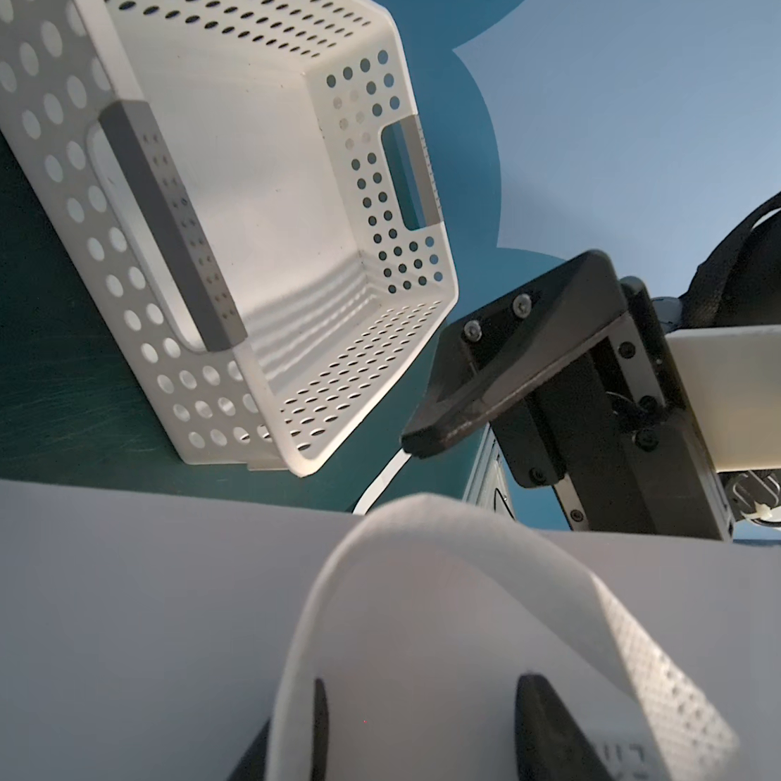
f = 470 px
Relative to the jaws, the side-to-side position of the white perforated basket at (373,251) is five centimetres to the left.
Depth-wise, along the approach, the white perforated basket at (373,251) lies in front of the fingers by thirty-eight centimetres.
